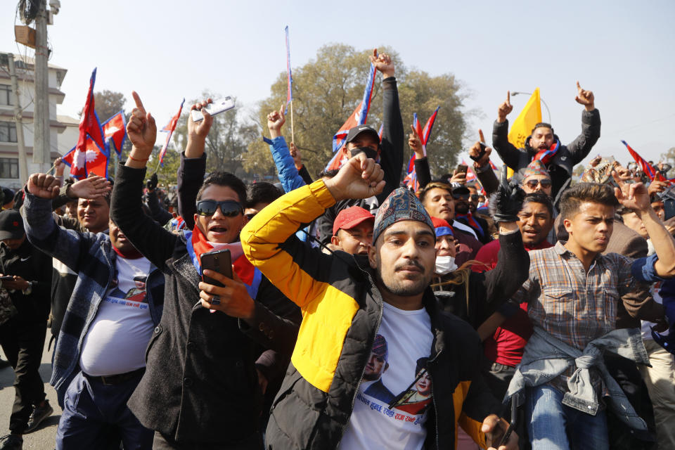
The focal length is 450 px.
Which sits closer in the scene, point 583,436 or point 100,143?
point 583,436

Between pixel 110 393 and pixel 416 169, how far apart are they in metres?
3.81

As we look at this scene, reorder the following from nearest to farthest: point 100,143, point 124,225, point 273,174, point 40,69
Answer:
1. point 124,225
2. point 100,143
3. point 40,69
4. point 273,174

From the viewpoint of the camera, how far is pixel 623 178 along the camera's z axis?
10.9ft

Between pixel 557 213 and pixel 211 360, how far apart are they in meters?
3.57

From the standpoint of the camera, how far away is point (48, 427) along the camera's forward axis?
4438mm

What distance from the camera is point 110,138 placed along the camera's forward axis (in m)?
7.35

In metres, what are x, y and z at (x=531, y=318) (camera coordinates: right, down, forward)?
(1.30, 0.63, 3.00)

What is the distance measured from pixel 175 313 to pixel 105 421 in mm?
1062

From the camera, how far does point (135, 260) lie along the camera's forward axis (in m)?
3.16

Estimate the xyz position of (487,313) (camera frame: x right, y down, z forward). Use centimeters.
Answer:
(95, 56, 283)

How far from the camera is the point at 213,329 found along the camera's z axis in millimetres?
2342

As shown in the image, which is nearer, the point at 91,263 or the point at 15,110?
the point at 91,263

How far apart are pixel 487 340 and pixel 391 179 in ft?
5.26

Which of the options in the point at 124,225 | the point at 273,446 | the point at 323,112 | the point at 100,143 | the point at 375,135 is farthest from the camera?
the point at 323,112

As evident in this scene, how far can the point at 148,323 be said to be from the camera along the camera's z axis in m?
3.03

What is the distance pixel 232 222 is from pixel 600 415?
2.49 meters

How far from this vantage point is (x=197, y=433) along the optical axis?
7.43 feet

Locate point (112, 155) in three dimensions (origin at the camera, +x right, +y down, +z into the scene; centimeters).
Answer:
(-1781, -549, 3556)

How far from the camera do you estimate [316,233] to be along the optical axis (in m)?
4.35

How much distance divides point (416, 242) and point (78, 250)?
2392mm

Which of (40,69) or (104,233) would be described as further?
(40,69)

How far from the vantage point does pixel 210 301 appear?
2.12 meters
